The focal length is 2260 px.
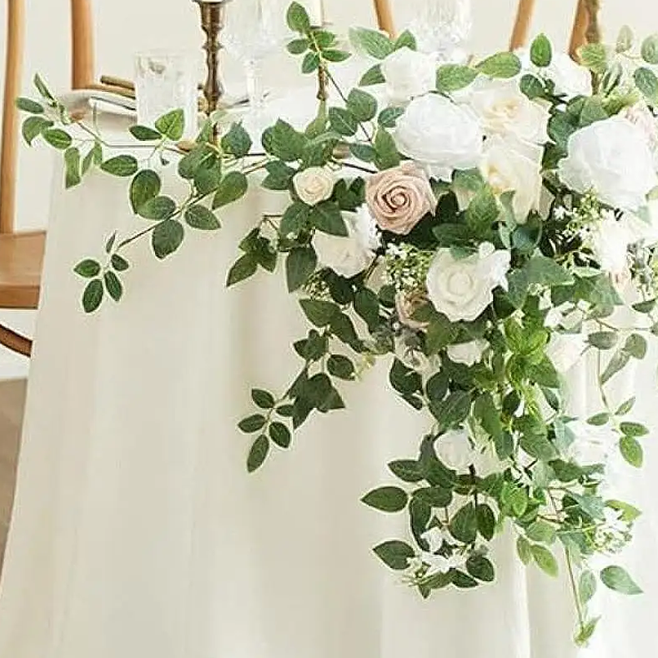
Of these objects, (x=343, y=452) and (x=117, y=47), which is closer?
(x=343, y=452)

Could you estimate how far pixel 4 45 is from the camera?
13.6 ft

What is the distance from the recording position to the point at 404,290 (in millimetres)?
2193

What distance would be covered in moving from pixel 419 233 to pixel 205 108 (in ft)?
1.36

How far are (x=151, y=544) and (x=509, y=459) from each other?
42 cm

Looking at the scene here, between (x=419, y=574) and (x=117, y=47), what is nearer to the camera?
(x=419, y=574)

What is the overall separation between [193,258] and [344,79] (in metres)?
0.52

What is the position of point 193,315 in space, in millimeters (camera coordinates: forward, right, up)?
(2371, -143, 14)

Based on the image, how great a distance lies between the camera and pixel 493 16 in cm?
443

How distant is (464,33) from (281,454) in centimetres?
65

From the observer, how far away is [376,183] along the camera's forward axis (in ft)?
7.14

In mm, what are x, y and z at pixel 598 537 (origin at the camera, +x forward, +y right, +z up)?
(2342, 278, -214)

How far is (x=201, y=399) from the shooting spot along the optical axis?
7.81 feet

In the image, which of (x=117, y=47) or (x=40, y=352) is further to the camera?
(x=117, y=47)

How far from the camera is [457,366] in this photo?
7.28ft

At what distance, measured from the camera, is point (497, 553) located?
92.3 inches

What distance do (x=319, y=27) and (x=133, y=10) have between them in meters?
1.89

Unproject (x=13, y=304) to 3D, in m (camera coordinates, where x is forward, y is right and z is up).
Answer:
(2.91, -0.41, 0.03)

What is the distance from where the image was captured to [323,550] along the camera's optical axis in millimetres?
2377

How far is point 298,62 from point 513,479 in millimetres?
2105

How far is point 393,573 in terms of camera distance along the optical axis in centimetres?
236
